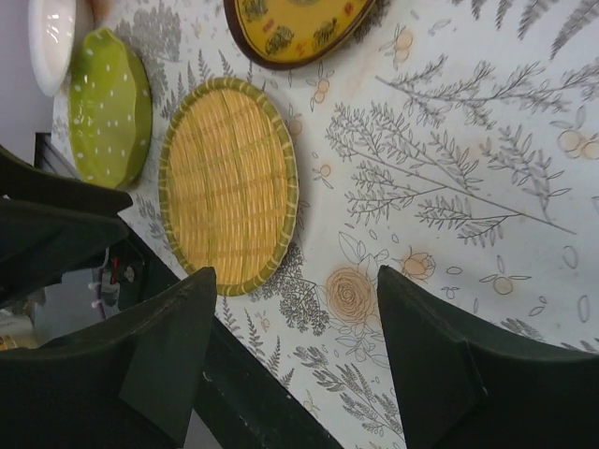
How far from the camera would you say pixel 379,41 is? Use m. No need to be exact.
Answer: approximately 0.22 m
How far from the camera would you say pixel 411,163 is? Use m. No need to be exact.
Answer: approximately 0.22 m
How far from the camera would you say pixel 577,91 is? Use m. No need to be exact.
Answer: approximately 0.16 m
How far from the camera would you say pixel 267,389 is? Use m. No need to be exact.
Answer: approximately 0.32 m
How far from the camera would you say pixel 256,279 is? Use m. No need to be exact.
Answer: approximately 0.28 m
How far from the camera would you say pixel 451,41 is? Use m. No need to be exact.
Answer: approximately 0.20 m
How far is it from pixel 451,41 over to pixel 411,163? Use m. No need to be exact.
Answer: approximately 0.07 m
